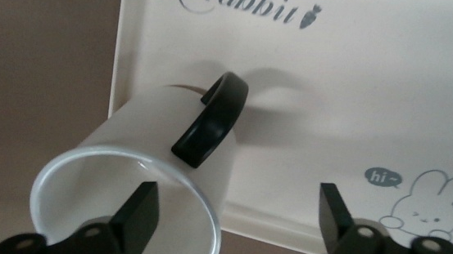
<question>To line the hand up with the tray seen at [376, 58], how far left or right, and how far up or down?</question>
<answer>84 millimetres to the right, 75 millimetres up.</answer>
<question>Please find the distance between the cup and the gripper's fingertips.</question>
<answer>53 millimetres.</answer>
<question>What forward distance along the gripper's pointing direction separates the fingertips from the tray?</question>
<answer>41 millimetres.</answer>
